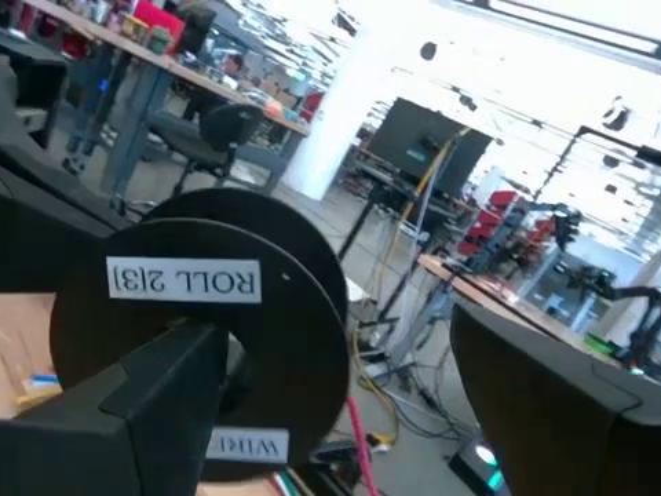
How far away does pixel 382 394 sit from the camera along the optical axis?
8.636 feet

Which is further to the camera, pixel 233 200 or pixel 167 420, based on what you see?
pixel 233 200

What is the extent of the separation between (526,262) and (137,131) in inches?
98.41

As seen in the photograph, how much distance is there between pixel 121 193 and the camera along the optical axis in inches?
103.21

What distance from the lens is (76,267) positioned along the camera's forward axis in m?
0.10

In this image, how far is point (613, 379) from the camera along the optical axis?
0.232ft

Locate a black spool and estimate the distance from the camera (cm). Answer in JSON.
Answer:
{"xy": [222, 310], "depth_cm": 9.2}

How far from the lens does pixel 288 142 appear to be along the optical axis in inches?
133.92

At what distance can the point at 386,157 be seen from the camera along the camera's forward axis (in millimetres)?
2887

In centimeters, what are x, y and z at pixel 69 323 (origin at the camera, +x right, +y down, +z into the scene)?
(-5.9, 1.7, 9.8)

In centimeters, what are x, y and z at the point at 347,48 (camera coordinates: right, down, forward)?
(17.7, -210.8, 472.3)

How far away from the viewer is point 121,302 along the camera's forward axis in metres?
0.10

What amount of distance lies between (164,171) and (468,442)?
297.3cm

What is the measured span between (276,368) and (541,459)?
0.170 ft

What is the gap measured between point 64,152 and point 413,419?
110.69 inches

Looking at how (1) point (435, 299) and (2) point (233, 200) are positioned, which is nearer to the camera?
(2) point (233, 200)

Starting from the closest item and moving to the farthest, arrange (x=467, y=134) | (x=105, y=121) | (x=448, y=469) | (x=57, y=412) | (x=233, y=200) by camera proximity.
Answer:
(x=57, y=412), (x=233, y=200), (x=448, y=469), (x=467, y=134), (x=105, y=121)

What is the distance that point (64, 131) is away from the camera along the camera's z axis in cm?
279.5
